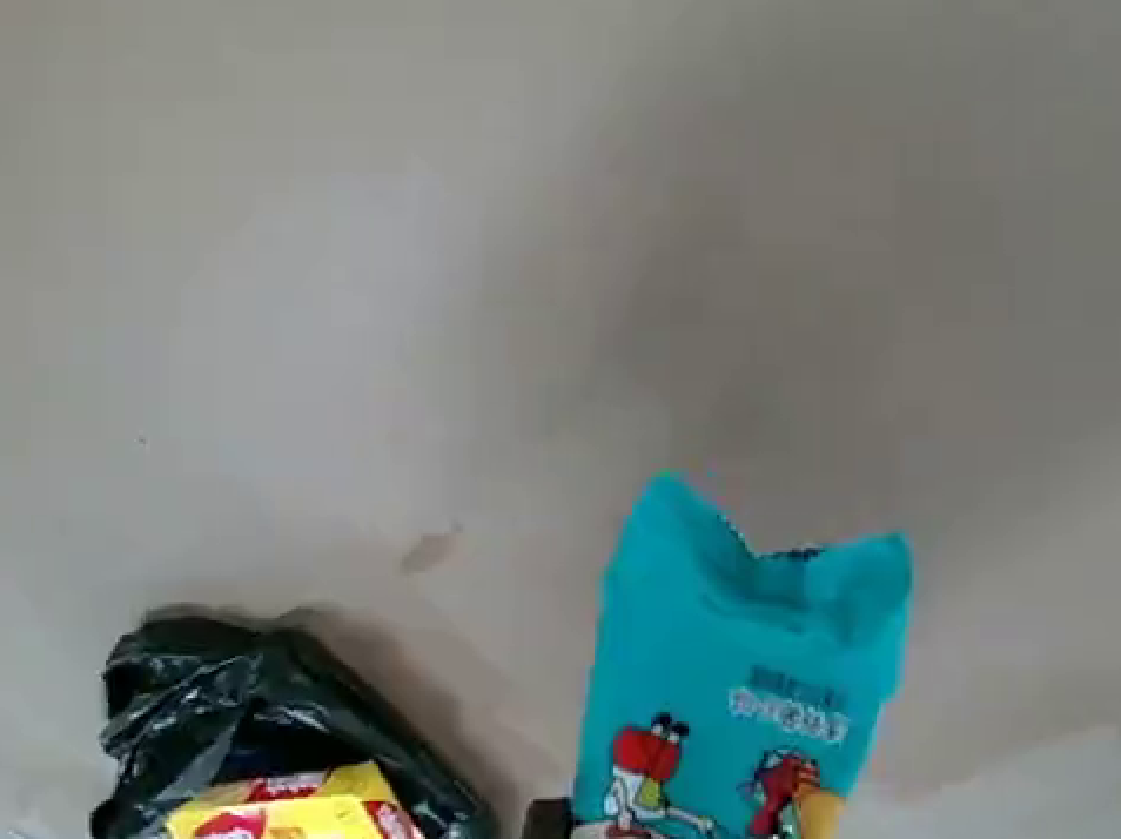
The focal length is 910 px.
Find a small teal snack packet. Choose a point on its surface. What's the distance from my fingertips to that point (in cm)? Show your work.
Where the fingertips would meet: at (585, 837), depth: about 15.6 cm
Small teal snack packet: at (743, 678), depth: about 13.6 cm
Forward = object depth - fingertip depth = 13.6 - 15.6 = -2.0 cm
Right of the fingertips: about 2.5 cm
Down from the fingertips: about -3.1 cm
Straight-line distance = sqrt(forward^2 + right^2 + down^2) = sqrt((-2.0)^2 + 2.5^2 + (-3.1)^2) = 4.5 cm
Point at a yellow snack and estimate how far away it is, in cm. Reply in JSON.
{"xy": [306, 830], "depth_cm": 72.8}
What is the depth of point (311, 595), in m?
0.670
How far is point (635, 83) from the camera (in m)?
0.401
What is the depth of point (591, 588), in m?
0.603
